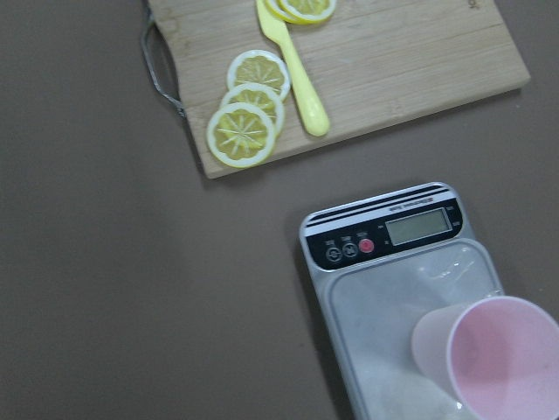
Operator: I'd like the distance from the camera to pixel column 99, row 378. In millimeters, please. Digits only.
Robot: 330
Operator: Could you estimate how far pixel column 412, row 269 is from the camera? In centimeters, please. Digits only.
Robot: 32.5
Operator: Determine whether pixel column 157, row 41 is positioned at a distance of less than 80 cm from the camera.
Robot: Yes
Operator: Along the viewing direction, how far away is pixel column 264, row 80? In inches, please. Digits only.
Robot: 14.5
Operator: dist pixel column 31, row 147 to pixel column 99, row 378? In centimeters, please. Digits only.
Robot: 21.0
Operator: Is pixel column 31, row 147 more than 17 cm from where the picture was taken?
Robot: Yes
